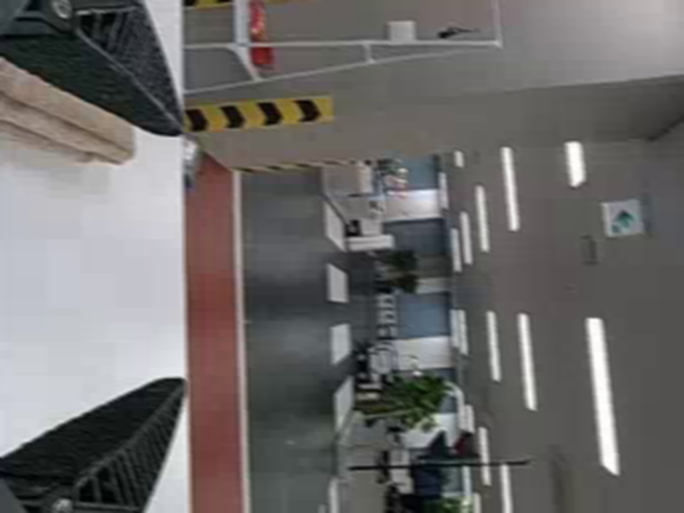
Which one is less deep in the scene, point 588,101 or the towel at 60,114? The towel at 60,114 is nearer the lens.
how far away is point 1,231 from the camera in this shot Somewhere near 36 cm.
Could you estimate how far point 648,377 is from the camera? That's 302 cm.
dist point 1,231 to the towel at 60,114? Roughly 10 cm.
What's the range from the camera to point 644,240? The depth is 296 cm.
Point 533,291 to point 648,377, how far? Looks like 280 cm.
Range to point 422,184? It's about 1066 cm away.
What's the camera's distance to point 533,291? Depth: 577 cm.
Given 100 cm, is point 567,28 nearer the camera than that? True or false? false
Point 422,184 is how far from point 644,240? About 786 cm, straight-line.
